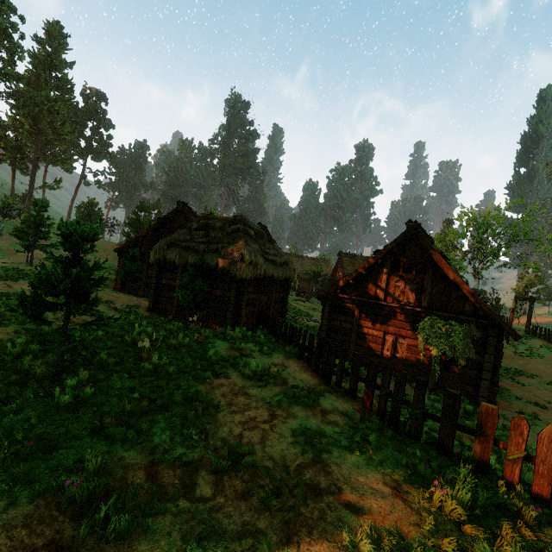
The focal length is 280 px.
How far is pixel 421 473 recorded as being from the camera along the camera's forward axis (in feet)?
15.3

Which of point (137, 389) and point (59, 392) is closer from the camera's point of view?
point (59, 392)

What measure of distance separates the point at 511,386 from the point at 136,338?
1927cm

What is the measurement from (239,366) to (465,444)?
24.2 feet

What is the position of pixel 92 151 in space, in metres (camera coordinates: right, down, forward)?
(-37.44, -25.46, 56.38)

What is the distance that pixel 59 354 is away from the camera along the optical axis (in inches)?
247

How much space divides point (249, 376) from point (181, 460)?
3636mm

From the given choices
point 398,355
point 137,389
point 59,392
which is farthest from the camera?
point 398,355

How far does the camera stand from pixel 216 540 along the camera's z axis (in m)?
3.19

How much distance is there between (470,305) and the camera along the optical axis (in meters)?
12.8

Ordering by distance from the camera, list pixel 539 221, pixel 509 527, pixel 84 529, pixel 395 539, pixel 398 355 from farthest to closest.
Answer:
pixel 539 221
pixel 398 355
pixel 509 527
pixel 395 539
pixel 84 529

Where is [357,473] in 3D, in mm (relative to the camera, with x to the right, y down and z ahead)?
(1302, 3163, 4410)

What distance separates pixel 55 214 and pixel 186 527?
91989 millimetres

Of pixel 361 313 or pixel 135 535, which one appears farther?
pixel 361 313

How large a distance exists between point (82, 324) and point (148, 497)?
14.6 feet

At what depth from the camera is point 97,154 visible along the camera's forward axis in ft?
192

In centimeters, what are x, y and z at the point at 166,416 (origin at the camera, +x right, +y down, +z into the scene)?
(-214, 273, 538)

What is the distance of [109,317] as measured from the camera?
22.2 feet

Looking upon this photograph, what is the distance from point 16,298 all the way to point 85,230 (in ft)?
6.40

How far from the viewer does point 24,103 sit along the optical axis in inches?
1561

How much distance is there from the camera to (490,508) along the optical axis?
13.4ft

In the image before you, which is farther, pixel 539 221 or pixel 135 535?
pixel 539 221

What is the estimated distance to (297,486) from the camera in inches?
160
